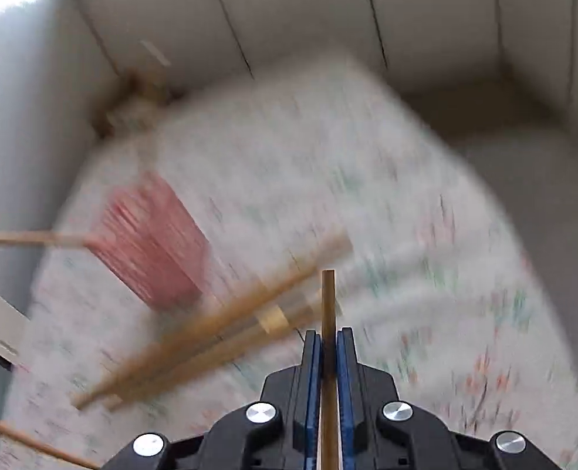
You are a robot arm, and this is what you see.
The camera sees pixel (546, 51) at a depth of 66.0 cm.
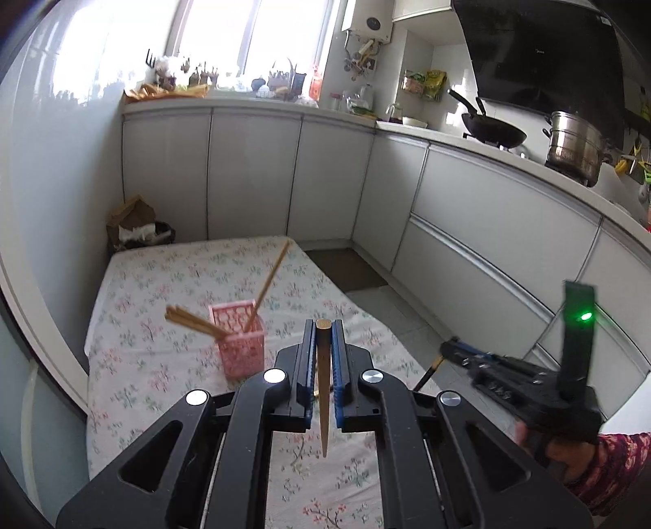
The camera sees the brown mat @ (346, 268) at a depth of 130.5 cm.
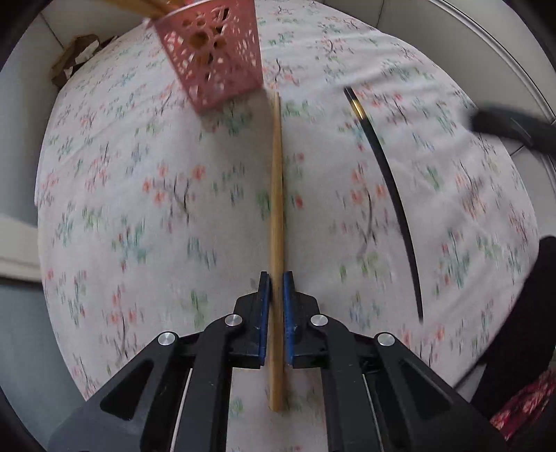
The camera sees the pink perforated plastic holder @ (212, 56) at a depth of 12.0 cm.
